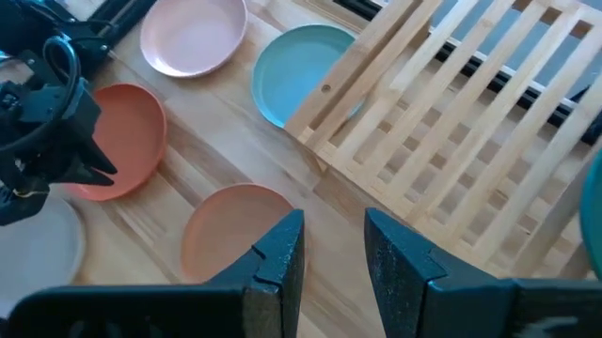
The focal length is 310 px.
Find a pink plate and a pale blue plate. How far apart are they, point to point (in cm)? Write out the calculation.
Pink plate: pixel (193, 28), depth ~ 55.5 cm
Pale blue plate: pixel (299, 56), depth ~ 50.1 cm
Gap in the image plane ~ 20.9 cm
Depth gap = 55.5 - 50.1 = 5.4 cm
Straight-line distance = sqrt(gap in the image plane**2 + depth gap**2) = sqrt(20.9**2 + 5.4**2) = 21.6 cm
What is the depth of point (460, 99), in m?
0.268
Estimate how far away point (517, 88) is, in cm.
26.4
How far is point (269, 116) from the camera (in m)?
0.467
